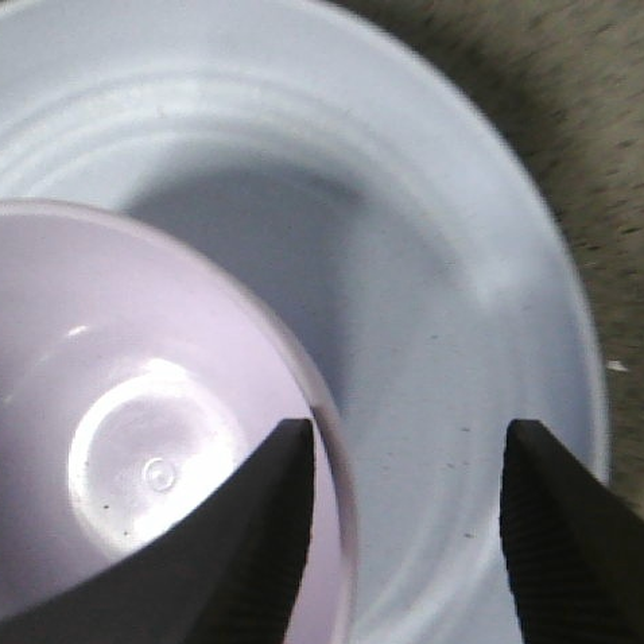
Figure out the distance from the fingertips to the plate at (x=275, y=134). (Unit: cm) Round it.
10 centimeters

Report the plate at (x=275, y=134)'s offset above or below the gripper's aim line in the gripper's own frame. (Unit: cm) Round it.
up by 5 centimeters

